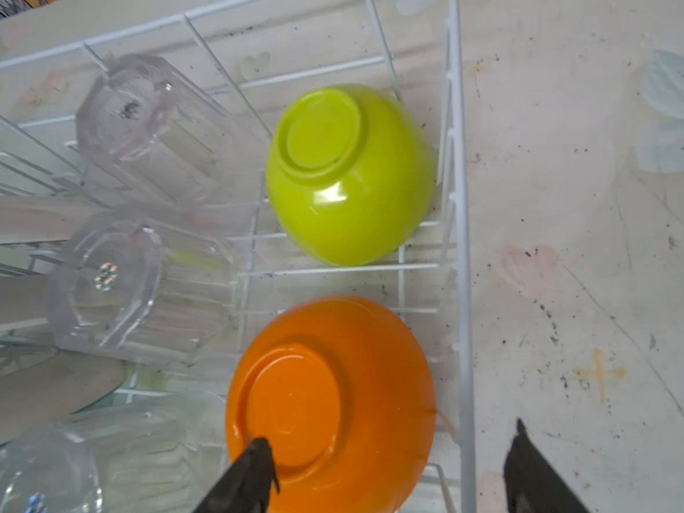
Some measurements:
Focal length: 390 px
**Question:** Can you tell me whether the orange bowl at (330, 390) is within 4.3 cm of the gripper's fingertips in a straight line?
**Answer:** nope

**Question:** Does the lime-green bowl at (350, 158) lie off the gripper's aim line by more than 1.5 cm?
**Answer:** yep

